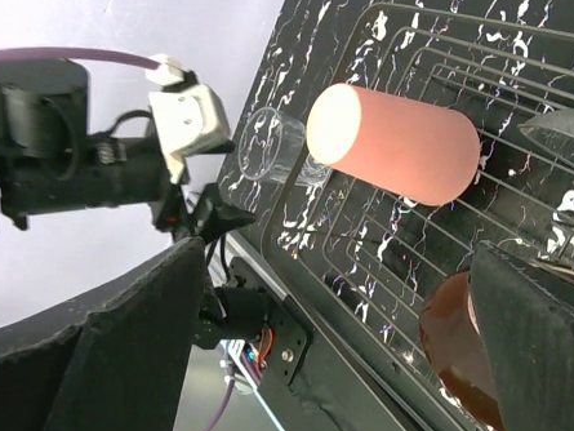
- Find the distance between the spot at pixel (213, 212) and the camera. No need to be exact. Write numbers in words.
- Sixteen inches
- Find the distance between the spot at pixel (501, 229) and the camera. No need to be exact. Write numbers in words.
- Sixteen inches
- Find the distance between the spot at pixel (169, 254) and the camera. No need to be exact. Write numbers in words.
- Five inches
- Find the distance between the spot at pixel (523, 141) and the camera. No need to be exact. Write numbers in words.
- Sixteen inches
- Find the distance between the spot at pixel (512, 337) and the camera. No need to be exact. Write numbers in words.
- Four inches
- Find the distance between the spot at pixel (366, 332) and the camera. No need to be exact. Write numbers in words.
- Twenty inches
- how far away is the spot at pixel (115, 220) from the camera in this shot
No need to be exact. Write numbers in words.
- Thirty-three inches
